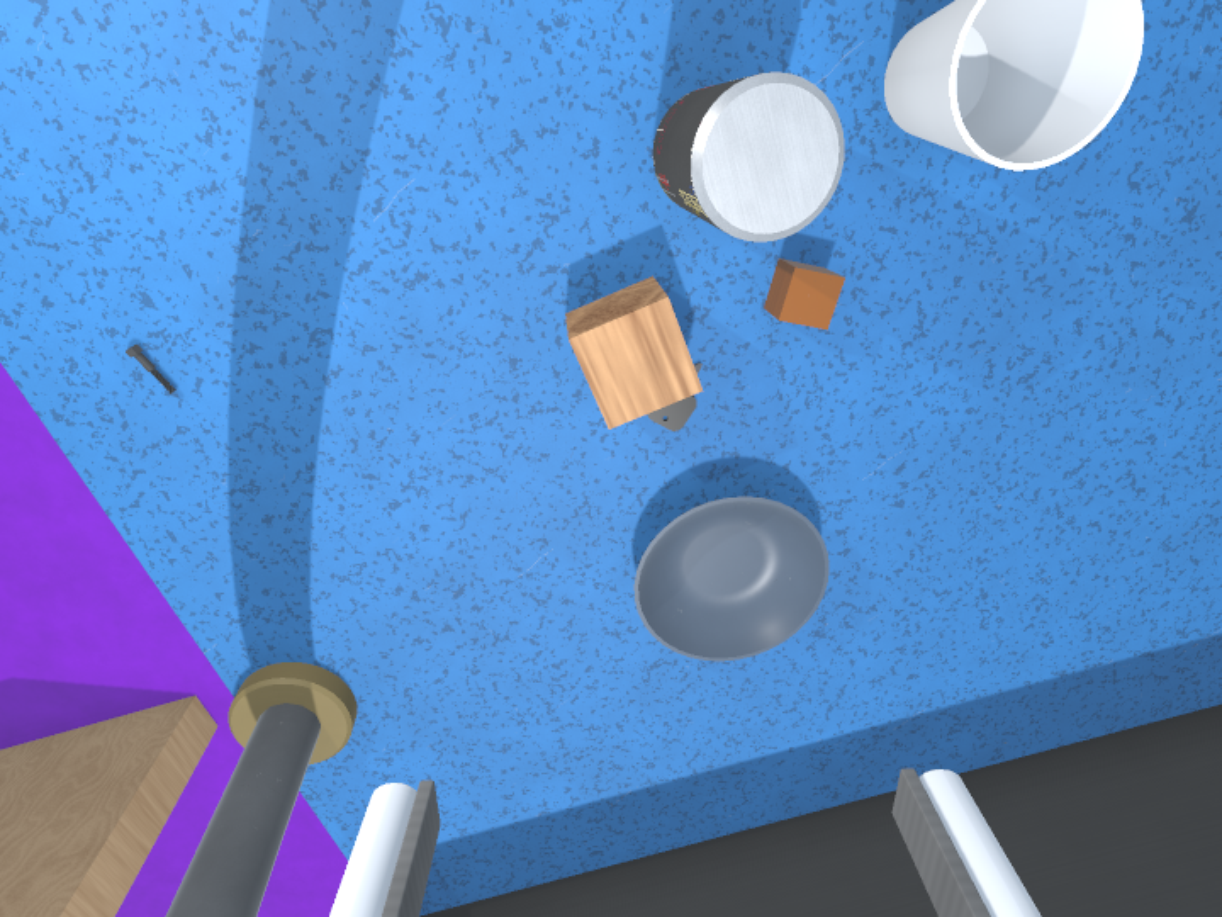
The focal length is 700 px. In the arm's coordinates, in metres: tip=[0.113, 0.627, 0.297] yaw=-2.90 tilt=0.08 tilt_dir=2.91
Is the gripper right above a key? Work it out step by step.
Key: at (676, 411)
Where the gripper would land: (582, 340)
Offset right in the image ≈ 0.063 m
Offset up in the image ≈ -0.067 m
Image right, in the arm's axes = (cos(yaw), sin(yaw)) = (cos(-2.90), sin(-2.90)) = (-0.971, -0.239)
Image up, in the arm's axes = (-sin(yaw), cos(yaw)) = (0.239, -0.971)
Move = offset right × image right + offset up × image up = 0.063 × (-0.971, -0.239) + (-0.067) × (0.239, -0.971) = (-0.077, 0.050) m
Target = tip + move = (0.113, 0.627) + (-0.077, 0.050) = (0.036, 0.677) m
Distance to move = √((-0.077)² + 0.050²) = 0.092 m
Lined up (within 0.02 m)? 0.092 ≥ 0.02, so no
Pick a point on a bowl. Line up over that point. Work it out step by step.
Bowl: at (732, 578)
Where the gripper would land: (582, 340)
Offset right in the image ≈ 0.110 m
Offset up in the image ≈ -0.203 m
Image right, in the arm's axes = (cos(yaw), sin(yaw)) = (cos(-2.90), sin(-2.90)) = (-0.971, -0.239)
Image up, in the arm's axes = (-sin(yaw), cos(yaw)) = (0.239, -0.971)
Move = offset right × image right + offset up × image up = 0.110 × (-0.971, -0.239) + (-0.203) × (0.239, -0.971) = (-0.155, 0.171) m
Target = tip + move = (0.113, 0.627) + (-0.155, 0.171) = (-0.042, 0.798) m
Distance to move = √((-0.155)² + 0.171²) = 0.231 m
Lined up already (within 0.02 m)? 0.231 ≥ 0.02, so no
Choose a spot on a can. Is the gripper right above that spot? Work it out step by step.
Can: at (752, 155)
Where the gripper would land: (582, 340)
Offset right in the image ≈ 0.071 m
Offset up in the image ≈ 0.094 m
Image right, in the arm's axes = (cos(yaw), sin(yaw)) = (cos(-2.90), sin(-2.90)) = (-0.971, -0.239)
Image up, in the arm's axes = (-sin(yaw), cos(yaw)) = (0.239, -0.971)
Move = offset right × image right + offset up × image up = 0.071 × (-0.971, -0.239) + 0.094 × (0.239, -0.971) = (-0.046, -0.108) m
Target = tip + move = (0.113, 0.627) + (-0.046, -0.108) = (0.067, 0.519) m
Distance to move = √((-0.046)² + (-0.108)²) = 0.117 m
Lined up (within 0.02 m)? 0.117 ≥ 0.02, so no
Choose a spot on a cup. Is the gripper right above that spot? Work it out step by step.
Cup: at (1015, 77)
Where the gripper would land: (582, 340)
Offset right in the image ≈ 0.238 m
Offset up in the image ≈ 0.127 m
Image right, in the arm's axes = (cos(yaw), sin(yaw)) = (cos(-2.90), sin(-2.90)) = (-0.971, -0.239)
Image up, in the arm's axes = (-sin(yaw), cos(yaw)) = (0.239, -0.971)
Move = offset right × image right + offset up × image up = 0.238 × (-0.971, -0.239) + 0.127 × (0.239, -0.971) = (-0.201, -0.180) m
Target = tip + move = (0.113, 0.627) + (-0.201, -0.180) = (-0.088, 0.447) m
Distance to move = √((-0.201)² + (-0.180)²) = 0.270 m
Lined up (within 0.02 m)? 0.270 ≥ 0.02, so no
